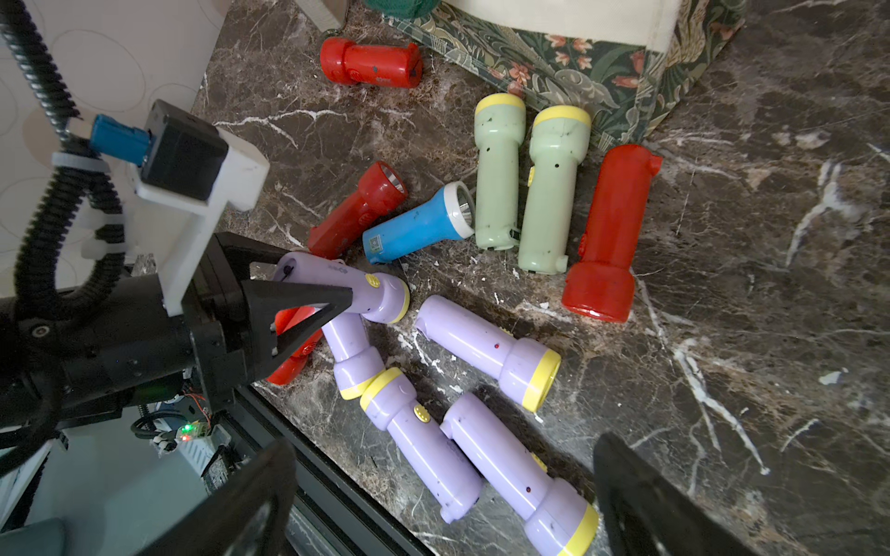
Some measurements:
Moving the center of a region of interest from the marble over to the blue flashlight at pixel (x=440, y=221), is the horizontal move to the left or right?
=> left
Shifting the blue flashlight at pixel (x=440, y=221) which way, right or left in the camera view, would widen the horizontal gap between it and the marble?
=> left
